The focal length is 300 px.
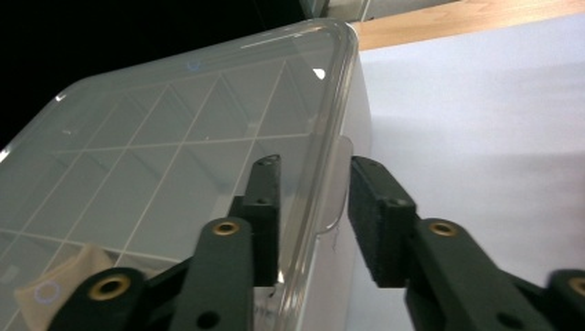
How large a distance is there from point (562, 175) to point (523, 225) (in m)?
0.037

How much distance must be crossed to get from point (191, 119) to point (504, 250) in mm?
202

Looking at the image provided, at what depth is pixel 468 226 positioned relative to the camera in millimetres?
161

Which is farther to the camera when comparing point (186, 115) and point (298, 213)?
point (186, 115)

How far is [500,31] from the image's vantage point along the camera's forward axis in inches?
9.38

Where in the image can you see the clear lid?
(173,166)

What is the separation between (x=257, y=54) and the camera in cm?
20.5

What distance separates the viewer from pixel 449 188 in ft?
0.585

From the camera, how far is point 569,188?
154 millimetres

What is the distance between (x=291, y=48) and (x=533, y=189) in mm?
158

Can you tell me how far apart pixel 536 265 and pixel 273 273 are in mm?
137

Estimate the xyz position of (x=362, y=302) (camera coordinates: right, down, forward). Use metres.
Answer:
(0.038, 0.073, 0.159)

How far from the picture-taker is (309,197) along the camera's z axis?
9.4 centimetres

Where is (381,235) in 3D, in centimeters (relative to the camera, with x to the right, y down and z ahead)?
(2.3, 1.8, 7.5)

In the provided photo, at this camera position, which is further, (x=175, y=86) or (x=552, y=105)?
(x=175, y=86)

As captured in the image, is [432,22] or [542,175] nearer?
[542,175]

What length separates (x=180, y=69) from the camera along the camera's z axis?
9.74 inches

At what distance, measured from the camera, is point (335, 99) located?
5.00 inches
